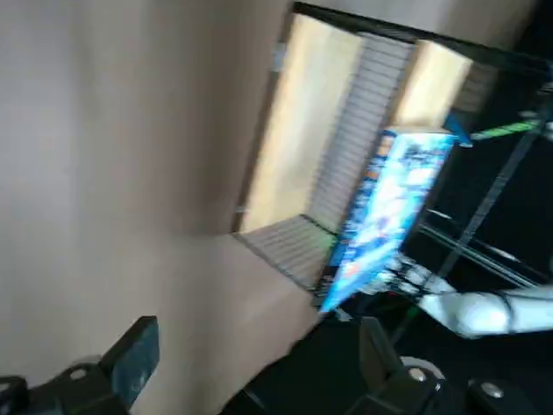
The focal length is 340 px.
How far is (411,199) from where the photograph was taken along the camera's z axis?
1.355 feet

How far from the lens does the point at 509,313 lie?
0.905 meters

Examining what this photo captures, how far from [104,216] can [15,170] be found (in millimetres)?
86

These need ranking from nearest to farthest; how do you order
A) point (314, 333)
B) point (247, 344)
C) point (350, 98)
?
point (350, 98) → point (247, 344) → point (314, 333)

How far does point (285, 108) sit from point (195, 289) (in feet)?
0.908

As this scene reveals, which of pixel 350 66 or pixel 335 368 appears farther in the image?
pixel 335 368

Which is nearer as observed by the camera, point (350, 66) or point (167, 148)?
point (167, 148)

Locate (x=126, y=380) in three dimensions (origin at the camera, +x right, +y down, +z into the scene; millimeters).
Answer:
(-49, 57, 111)

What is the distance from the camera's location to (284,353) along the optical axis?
0.976m

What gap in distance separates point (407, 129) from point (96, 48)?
0.906 feet

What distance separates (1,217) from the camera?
255mm

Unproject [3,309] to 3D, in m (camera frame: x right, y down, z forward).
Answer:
(-0.233, 0.087, 0.291)

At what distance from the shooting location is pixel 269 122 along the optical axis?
16.34 inches

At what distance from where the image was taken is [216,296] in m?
0.537

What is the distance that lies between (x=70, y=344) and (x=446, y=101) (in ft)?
1.639

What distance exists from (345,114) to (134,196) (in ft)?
1.094

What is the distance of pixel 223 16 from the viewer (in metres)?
0.310

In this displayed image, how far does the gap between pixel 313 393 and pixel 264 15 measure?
2.951 ft

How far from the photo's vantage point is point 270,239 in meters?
0.496

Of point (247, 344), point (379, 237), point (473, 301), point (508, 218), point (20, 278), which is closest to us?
point (20, 278)

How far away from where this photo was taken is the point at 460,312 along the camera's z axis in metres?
0.918

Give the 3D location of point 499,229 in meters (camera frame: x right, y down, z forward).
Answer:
(0.944, 0.093, 1.423)

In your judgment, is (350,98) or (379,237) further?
(350,98)
